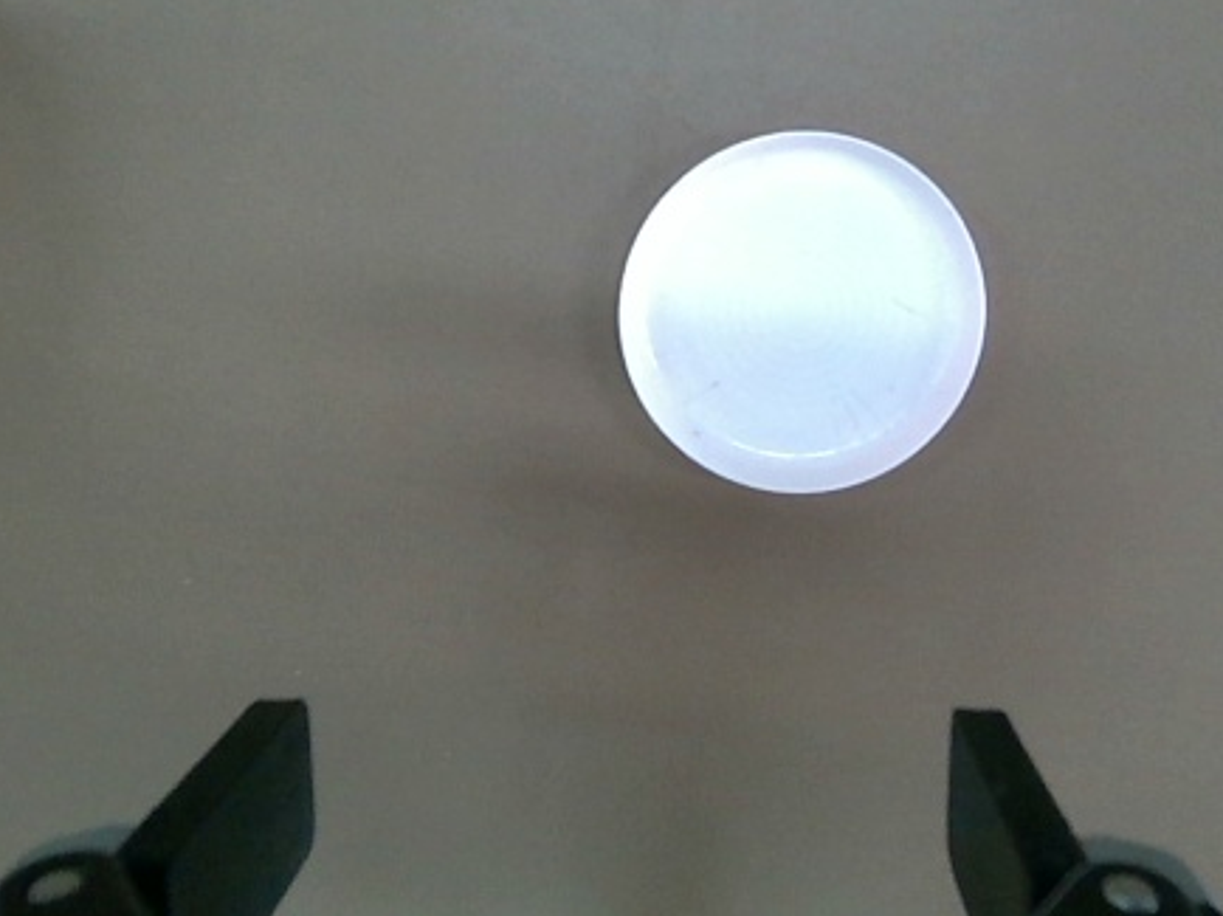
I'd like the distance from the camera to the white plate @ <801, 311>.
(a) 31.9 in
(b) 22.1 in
b

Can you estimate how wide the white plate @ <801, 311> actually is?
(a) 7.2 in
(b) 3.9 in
a

